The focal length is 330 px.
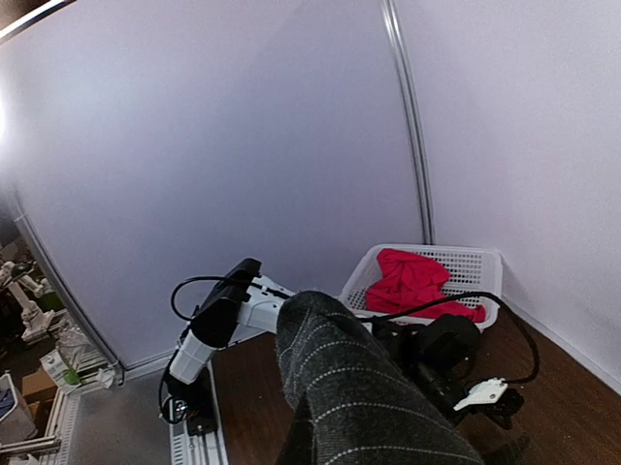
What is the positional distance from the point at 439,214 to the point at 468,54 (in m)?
0.475

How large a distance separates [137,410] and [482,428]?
2.581 ft

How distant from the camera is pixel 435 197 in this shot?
2.947 feet

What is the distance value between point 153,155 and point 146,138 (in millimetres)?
44

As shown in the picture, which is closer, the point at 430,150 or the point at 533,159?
the point at 533,159

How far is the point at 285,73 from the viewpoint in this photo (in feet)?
2.267

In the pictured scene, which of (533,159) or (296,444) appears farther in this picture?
(533,159)

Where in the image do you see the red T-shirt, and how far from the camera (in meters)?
(412, 281), 0.815 meters

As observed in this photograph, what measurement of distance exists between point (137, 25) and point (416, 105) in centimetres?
70.8

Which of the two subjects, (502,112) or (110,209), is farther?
(110,209)

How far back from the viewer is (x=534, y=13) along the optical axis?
1.210 ft

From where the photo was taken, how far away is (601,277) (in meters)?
0.434

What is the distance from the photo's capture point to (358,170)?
2.779 feet

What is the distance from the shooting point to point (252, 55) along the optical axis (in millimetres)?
650

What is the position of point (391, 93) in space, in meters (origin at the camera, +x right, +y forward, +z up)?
(0.200, 0.797, 0.360)

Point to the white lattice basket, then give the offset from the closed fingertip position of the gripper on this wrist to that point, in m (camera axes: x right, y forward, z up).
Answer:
(475, 256), offset (0.397, 0.658, -0.009)

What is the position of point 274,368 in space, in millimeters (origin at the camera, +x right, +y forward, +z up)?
(-97, 729, -327)

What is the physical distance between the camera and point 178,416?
64.1cm

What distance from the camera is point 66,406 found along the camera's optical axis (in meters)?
0.695
